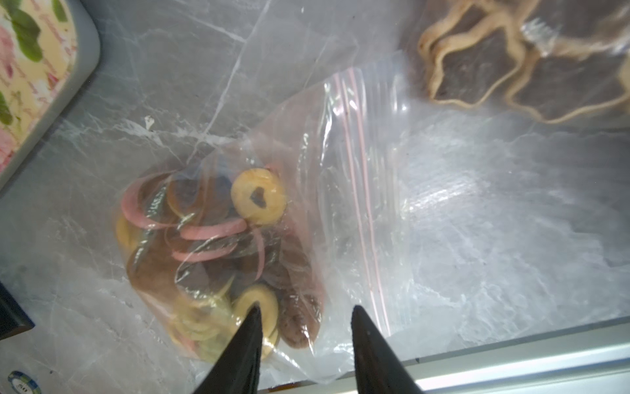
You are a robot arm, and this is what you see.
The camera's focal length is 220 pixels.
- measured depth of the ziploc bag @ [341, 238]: 4.8 in
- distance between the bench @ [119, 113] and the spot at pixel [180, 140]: 1.6 in
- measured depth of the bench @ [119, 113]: 5.0 in
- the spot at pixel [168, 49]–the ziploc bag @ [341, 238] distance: 5.0 in
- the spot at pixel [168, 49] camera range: 4.4 in
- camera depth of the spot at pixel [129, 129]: 5.0 in
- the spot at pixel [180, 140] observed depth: 4.9 in
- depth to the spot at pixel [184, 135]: 4.8 in
